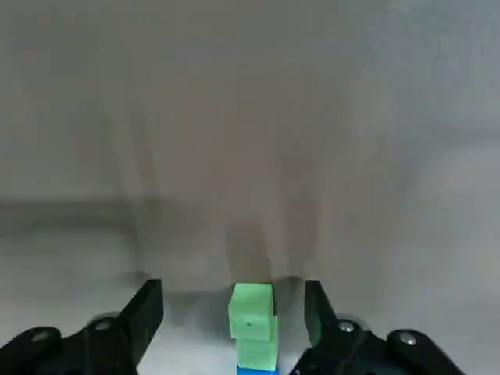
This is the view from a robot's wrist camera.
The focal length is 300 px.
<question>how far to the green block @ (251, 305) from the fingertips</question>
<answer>About 1.2 cm straight-line.</answer>
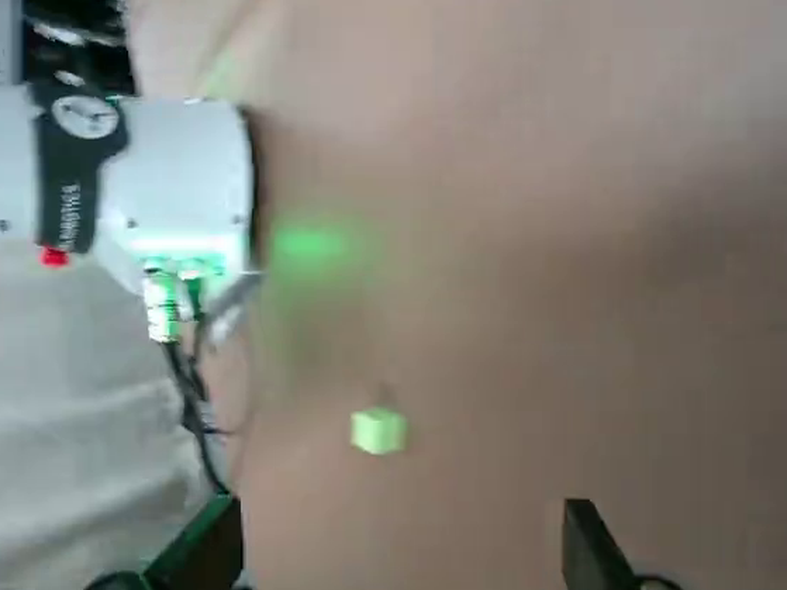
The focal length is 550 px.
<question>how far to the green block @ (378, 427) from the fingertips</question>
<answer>About 16.4 cm straight-line.</answer>
